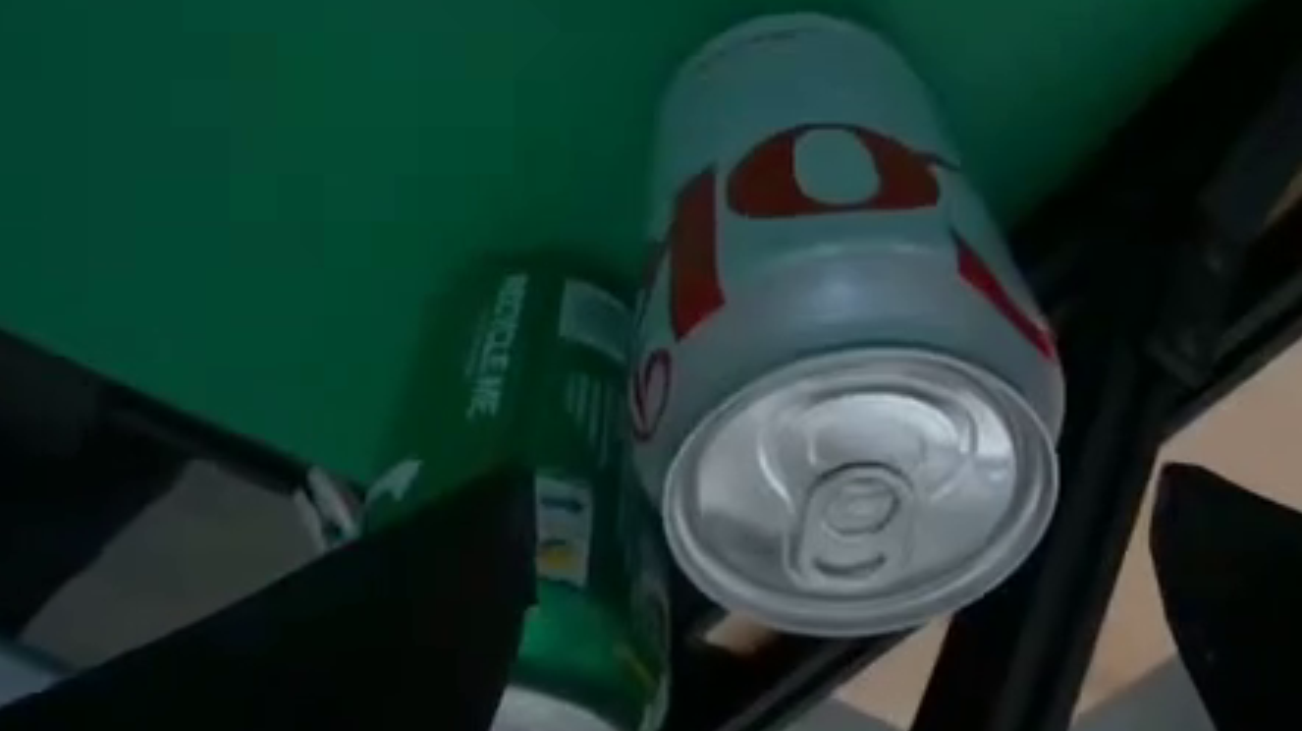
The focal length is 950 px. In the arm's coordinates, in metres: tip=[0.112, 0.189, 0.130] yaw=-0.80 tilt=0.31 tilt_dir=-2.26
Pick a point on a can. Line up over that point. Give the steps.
Can: pixel (843, 358)
Where the gripper would land: (830, 368)
Error right in the image ≈ 0.001 m
Error up in the image ≈ 0.001 m
Image right, in the arm's axes = (cos(yaw), sin(yaw)) = (cos(-0.80), sin(-0.80)) = (0.697, -0.717)
Image up, in the arm's axes = (-sin(yaw), cos(yaw)) = (0.717, 0.697)
Move = error right × image right + error up × image up = 0.001 × (0.697, -0.717) + 0.001 × (0.717, 0.697) = (0.001, 0.000) m
Target = tip + move = (0.112, 0.189) + (0.001, 0.000) = (0.113, 0.189) m
Distance to move = √(0.001² + 0.000²) = 0.001 m
Lined up already (within 0.02 m)? 0.001 < 0.02, so yes
